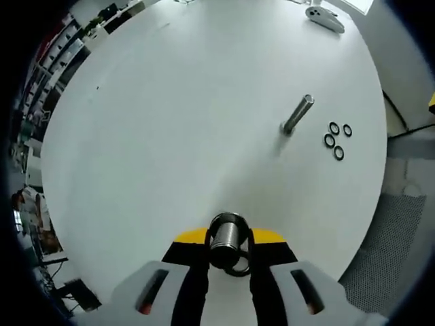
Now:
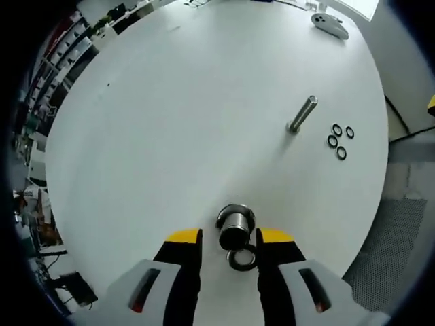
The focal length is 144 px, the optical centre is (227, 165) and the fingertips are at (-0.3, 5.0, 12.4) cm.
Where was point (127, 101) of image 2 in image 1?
[119, 102]
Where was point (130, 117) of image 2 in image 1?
[122, 118]
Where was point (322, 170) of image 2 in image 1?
[319, 171]
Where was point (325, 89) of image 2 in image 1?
[320, 85]
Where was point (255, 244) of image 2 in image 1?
[247, 248]
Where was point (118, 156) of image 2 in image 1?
[112, 160]
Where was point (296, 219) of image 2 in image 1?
[291, 219]
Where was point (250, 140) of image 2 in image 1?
[242, 143]
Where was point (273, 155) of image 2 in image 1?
[267, 157]
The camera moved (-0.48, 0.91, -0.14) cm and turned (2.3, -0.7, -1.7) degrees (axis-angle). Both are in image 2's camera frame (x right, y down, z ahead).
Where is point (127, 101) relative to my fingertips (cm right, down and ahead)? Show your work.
In image 1: (119, 102)
Lens distortion: too large to triangulate
Depth ≈ 19.6 cm
Right of the camera ≈ -18.1 cm
Down from the camera ≈ -11.7 cm
Offset = (right, down, depth) − fingertips = (-18.1, -11.7, 19.6) − (-0.3, 5.0, 12.4) = (-17.8, -16.7, 7.2) cm
Between the fingers? no
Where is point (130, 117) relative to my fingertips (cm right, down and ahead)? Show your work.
In image 1: (122, 118)
Lens distortion: too large to triangulate
Depth ≈ 18.7 cm
Right of the camera ≈ -15.9 cm
Down from the camera ≈ -8.0 cm
Offset = (right, down, depth) − fingertips = (-15.9, -8.0, 18.7) − (-0.3, 5.0, 12.4) = (-15.6, -13.0, 6.3) cm
Between the fingers? no
